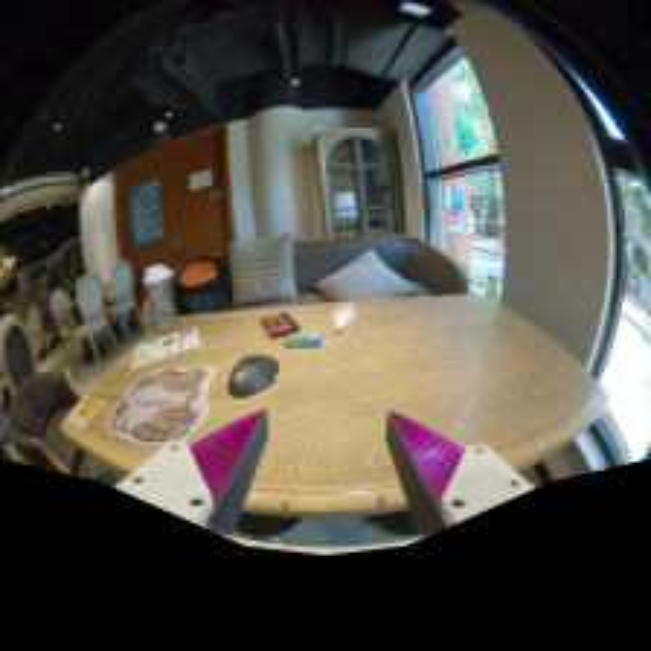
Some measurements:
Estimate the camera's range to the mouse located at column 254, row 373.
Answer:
The camera is 44.3 centimeters from the mouse located at column 254, row 373.
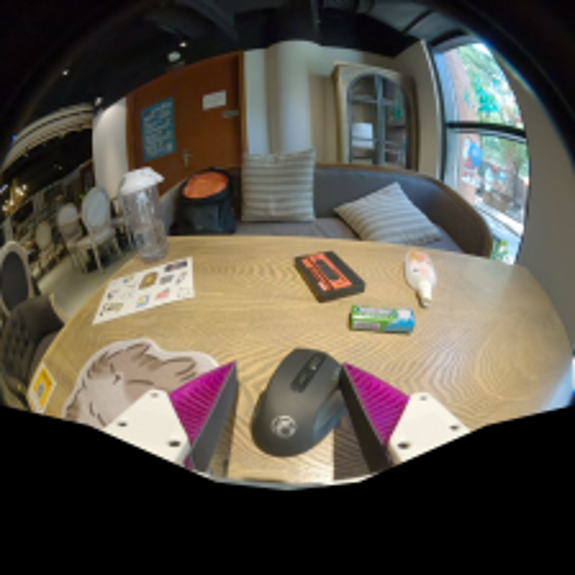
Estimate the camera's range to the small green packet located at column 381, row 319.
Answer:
The camera is 26.6 centimeters from the small green packet located at column 381, row 319.
